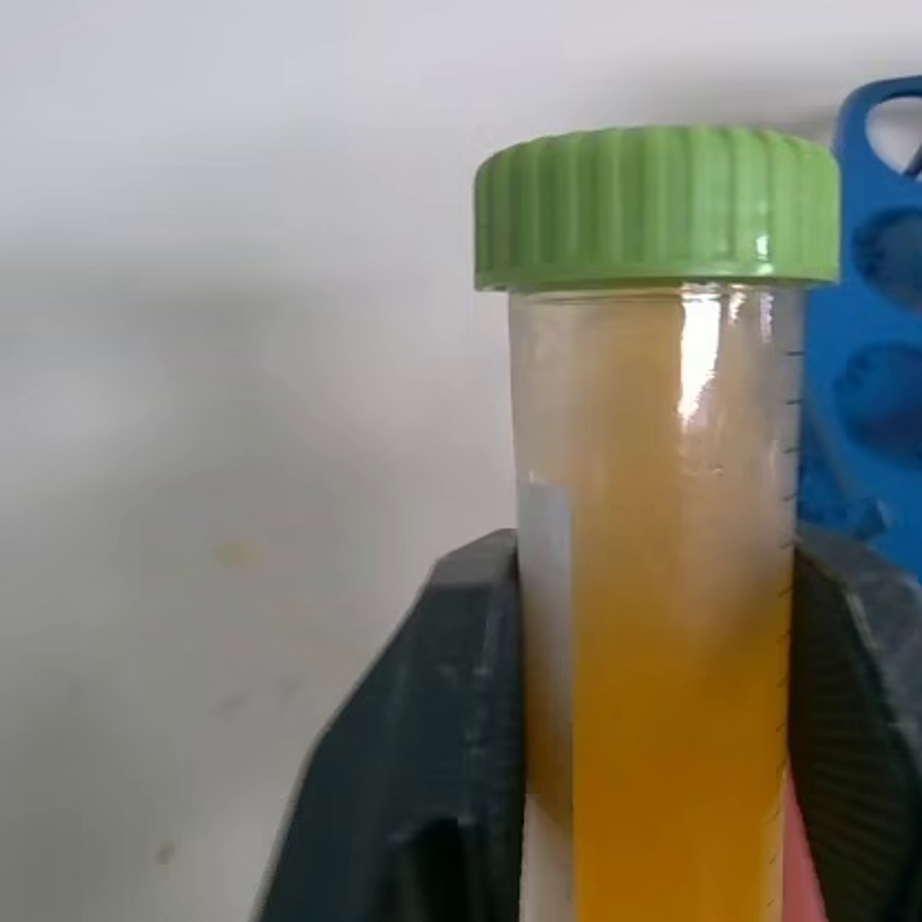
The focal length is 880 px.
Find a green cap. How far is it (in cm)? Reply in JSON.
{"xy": [659, 200], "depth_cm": 7.0}
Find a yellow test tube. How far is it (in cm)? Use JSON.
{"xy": [655, 253], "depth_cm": 7.1}
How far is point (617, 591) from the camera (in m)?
0.077
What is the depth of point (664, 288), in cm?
7.4
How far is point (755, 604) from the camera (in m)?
0.079
